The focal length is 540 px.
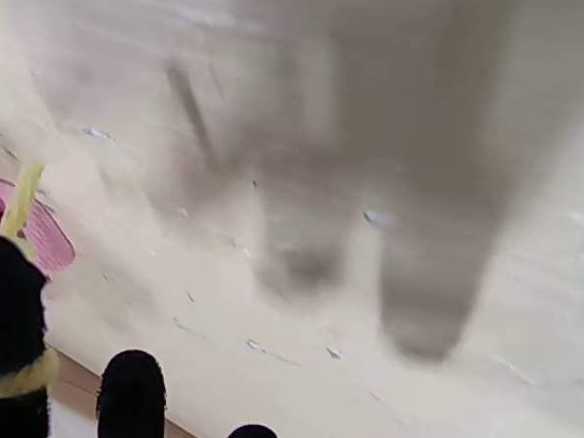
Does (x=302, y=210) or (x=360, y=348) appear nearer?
(x=302, y=210)

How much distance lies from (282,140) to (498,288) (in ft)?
0.194

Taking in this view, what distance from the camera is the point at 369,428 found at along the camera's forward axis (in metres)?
0.252

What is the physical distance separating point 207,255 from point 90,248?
0.090 metres

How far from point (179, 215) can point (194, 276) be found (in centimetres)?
4.4

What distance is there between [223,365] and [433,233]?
190 mm

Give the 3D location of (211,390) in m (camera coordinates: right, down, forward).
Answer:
(-0.053, 0.115, 0.355)

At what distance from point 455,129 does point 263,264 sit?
8.7 centimetres

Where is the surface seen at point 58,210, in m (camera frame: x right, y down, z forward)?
(-0.108, -0.005, 0.239)

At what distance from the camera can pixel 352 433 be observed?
271 millimetres

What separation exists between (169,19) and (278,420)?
260mm

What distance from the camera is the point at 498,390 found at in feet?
0.567

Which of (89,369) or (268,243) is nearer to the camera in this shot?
(268,243)

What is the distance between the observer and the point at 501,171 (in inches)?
4.45

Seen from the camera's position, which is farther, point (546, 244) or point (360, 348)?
point (360, 348)

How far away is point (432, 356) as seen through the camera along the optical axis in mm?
175

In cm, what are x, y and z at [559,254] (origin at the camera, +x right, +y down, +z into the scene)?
(5.0, 0.8, 12.2)

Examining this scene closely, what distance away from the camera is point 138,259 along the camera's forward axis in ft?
0.780

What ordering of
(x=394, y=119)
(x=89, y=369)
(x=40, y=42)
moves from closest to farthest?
(x=394, y=119) < (x=40, y=42) < (x=89, y=369)

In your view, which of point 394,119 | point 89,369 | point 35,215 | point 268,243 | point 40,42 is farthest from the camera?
point 89,369

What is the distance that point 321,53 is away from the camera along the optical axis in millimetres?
110

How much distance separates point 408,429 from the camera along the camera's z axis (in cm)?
22.9

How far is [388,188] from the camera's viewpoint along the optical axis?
0.130 metres
